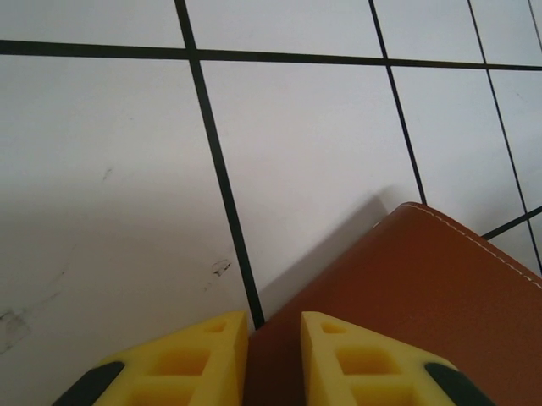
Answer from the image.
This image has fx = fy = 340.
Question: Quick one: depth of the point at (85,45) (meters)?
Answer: Around 0.094 meters.

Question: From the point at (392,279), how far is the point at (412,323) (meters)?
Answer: Just about 0.014 meters.

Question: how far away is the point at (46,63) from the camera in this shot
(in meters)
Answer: Somewhere near 0.088 meters.

